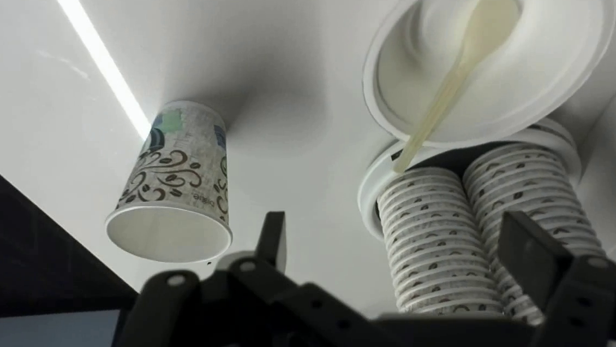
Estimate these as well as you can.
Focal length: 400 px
**Question:** How far is the white bowl at (x=563, y=68) to the pale cream spoon at (x=449, y=91) (cm)?
**Answer:** about 7.7 centimeters

**Question:** What's the distance from my viewpoint to the pale cream spoon at (x=449, y=91) (cm)?
**Answer:** about 31.0 centimeters

**Question:** Along the optical axis, what's the offset from the white bowl at (x=563, y=68) to pixel (x=472, y=298) (cm)?
**Answer:** about 4.4 centimeters

**Question:** I need to know if pixel (x=327, y=96) is closer than 76 centimeters to the camera. Return a boolean.
**Answer:** true

**Question:** So how far is pixel (x=329, y=81) from pixel (x=472, y=298) (cm)?
**Answer:** about 20.8 centimeters

**Question:** I'm wondering how far pixel (x=327, y=96) is from pixel (x=26, y=284). Measure in cm.
**Answer:** about 238.8 centimeters

**Question:** Let me know the depth of pixel (x=186, y=4). Measure in cm.
**Answer:** about 27.4 centimeters

**Question:** Can you tell me whether pixel (x=491, y=29) or pixel (x=496, y=187) is closer to the camera?
**Answer:** pixel (x=491, y=29)

